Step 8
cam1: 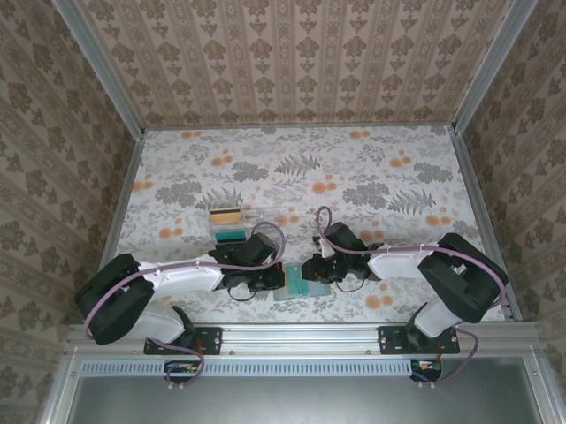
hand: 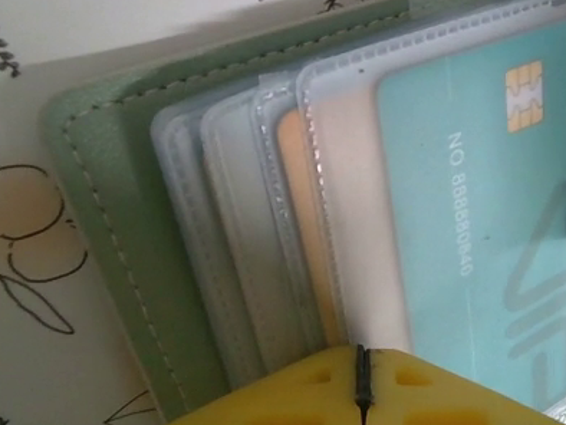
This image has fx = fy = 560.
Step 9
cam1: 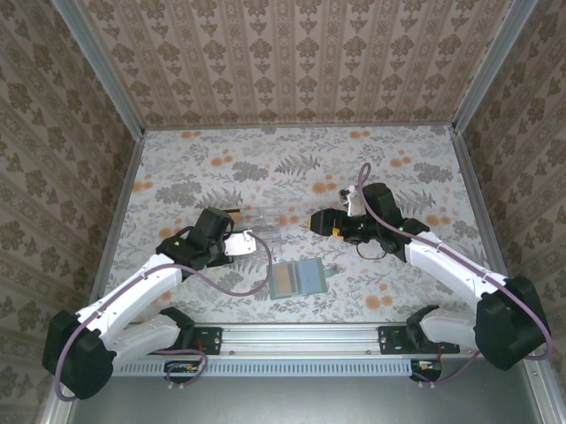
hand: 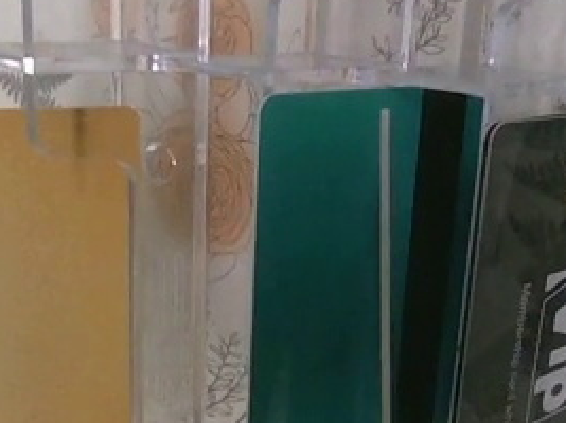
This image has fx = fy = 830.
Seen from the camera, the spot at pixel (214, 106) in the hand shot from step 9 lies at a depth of 9.0 inches.
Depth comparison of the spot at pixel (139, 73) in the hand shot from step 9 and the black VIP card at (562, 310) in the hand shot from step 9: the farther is the spot at pixel (139, 73) in the hand shot from step 9.
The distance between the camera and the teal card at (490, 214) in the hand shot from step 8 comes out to 3.7 inches.
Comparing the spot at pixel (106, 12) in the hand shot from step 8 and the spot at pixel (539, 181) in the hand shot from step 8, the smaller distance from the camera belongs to the spot at pixel (106, 12) in the hand shot from step 8.
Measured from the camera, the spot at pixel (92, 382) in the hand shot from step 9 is 6.0 inches away.
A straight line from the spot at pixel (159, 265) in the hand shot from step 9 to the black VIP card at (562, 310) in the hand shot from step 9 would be 5.7 inches long.
